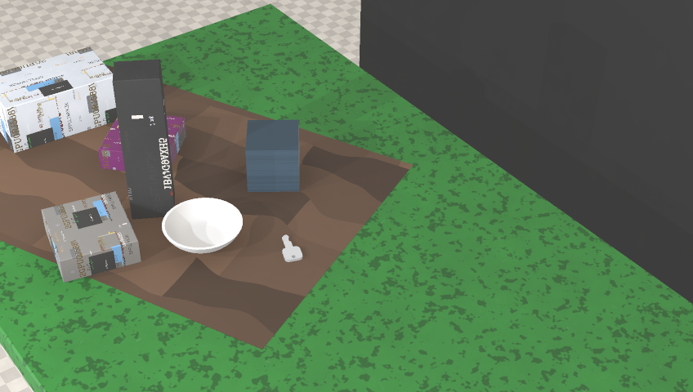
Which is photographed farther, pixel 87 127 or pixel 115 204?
pixel 87 127

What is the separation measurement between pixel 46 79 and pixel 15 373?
38.96 inches

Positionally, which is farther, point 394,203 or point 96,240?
point 394,203

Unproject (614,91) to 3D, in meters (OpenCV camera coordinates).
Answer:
(0.309, -0.120, 1.260)

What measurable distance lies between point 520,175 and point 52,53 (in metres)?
1.838

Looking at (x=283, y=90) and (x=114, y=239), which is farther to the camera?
(x=283, y=90)

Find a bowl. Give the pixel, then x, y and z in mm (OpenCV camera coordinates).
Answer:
(202, 224), at (-148, 30, 1121)

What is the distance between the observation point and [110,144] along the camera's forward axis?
3.897 ft

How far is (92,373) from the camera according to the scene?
967 millimetres

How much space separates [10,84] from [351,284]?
0.462 m

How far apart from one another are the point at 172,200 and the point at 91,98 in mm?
193

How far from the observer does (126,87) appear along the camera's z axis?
1032 millimetres

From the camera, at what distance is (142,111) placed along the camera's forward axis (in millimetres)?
1051

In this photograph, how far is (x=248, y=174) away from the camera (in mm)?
1156

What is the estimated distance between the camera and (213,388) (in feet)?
3.136

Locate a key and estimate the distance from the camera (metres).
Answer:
[291,251], 1.093 metres

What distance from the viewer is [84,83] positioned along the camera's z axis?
1222 mm

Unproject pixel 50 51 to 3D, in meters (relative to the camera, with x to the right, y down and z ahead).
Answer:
(-0.800, -0.392, 2.954)

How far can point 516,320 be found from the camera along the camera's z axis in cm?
102.6
